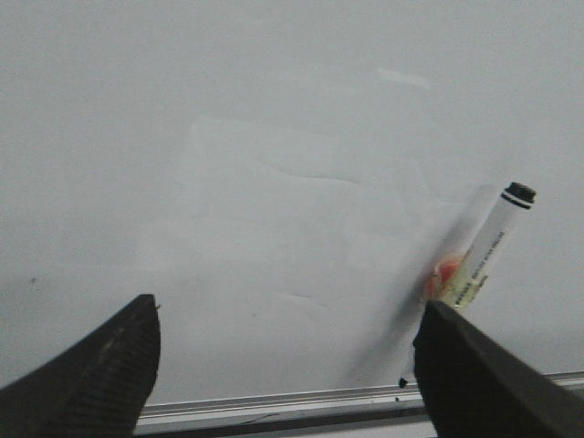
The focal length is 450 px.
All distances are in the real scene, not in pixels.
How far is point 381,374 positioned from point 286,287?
0.351ft

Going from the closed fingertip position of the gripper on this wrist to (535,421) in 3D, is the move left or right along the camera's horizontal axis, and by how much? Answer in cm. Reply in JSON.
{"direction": "right", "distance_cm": 3.6}

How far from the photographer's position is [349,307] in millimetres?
255

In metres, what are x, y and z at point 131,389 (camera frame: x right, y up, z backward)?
(-0.033, -0.038, -0.093)

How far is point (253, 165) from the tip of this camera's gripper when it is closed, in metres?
0.096

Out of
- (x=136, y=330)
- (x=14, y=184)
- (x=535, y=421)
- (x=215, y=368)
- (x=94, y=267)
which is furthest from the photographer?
(x=215, y=368)

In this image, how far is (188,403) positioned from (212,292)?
0.260 feet

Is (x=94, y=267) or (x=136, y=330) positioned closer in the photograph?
(x=136, y=330)

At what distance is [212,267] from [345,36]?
4.74 inches

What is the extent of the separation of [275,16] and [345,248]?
118 millimetres

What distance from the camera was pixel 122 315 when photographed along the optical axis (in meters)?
0.097

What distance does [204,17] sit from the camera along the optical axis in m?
0.165

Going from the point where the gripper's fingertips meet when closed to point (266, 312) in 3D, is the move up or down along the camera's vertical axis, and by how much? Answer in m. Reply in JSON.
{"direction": "down", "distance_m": 0.027}

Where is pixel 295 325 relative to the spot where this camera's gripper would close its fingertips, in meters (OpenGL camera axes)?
(0.002, -0.036, -0.133)

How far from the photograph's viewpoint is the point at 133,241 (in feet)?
0.655

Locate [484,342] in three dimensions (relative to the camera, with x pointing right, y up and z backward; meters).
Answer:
(0.038, -0.028, -0.091)

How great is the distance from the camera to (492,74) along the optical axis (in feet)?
0.680

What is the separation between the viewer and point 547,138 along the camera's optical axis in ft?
0.768

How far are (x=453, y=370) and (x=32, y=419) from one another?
7.6 cm

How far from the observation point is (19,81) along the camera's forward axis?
0.159m

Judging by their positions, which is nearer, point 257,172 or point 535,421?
point 535,421

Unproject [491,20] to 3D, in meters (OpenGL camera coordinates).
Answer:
(0.085, 0.077, -0.194)

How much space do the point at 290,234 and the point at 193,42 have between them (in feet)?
0.324

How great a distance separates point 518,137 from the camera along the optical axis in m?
0.229

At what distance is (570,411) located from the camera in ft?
0.227

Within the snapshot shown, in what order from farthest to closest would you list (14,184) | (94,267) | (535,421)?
(94,267) → (14,184) → (535,421)

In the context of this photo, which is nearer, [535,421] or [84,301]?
[535,421]
